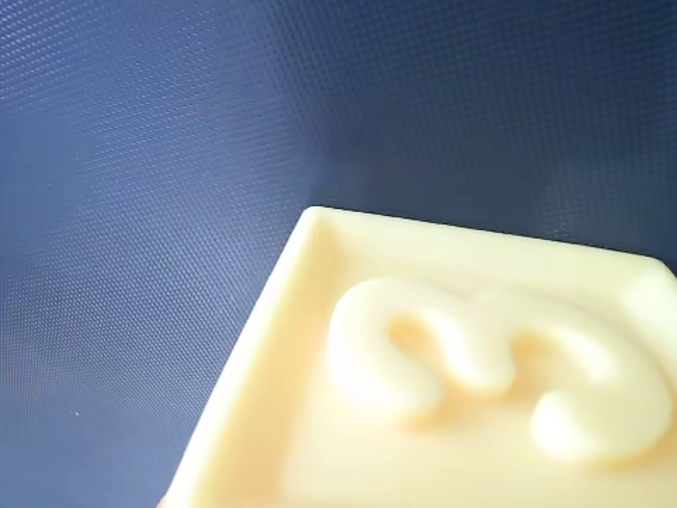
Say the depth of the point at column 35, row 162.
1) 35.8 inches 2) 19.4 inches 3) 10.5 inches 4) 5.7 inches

4

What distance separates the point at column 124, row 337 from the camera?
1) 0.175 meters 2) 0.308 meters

1

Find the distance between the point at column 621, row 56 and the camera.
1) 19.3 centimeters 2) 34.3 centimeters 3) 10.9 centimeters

3

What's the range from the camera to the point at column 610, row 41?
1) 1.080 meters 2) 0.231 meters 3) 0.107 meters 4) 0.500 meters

3

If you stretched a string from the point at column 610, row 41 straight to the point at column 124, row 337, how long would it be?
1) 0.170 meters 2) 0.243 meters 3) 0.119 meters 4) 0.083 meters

1

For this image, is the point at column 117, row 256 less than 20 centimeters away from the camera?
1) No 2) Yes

2

